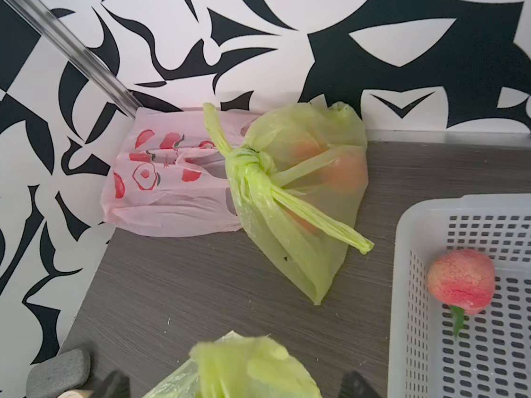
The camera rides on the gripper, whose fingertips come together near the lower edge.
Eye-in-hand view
The knotted green bag near (296, 194) lies ahead of the gripper tips, along the gripper axis, by 29 centimeters.
Relative to the end effector, the knotted green bag near (296, 194) falls on the right.
With the gripper as reference, the white basket near (400, 312) sits to the right.
